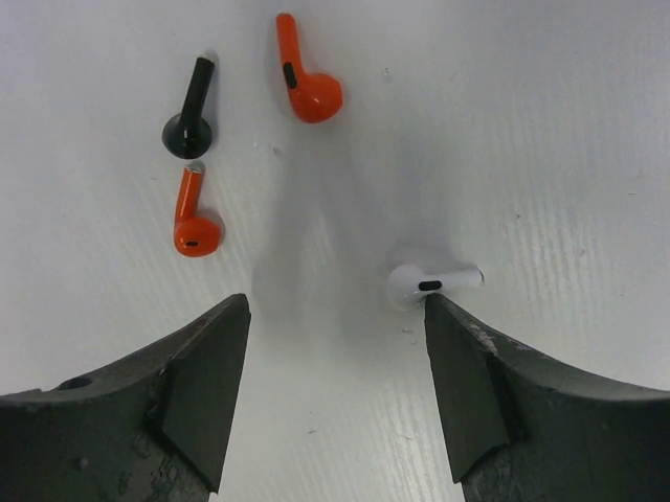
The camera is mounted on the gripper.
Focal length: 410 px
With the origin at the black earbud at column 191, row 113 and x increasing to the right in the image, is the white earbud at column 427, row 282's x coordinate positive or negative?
positive
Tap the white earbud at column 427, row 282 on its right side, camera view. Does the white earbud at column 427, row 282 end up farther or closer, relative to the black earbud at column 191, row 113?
closer
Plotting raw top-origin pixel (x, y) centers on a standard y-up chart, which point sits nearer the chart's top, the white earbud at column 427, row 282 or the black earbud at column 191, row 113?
the white earbud
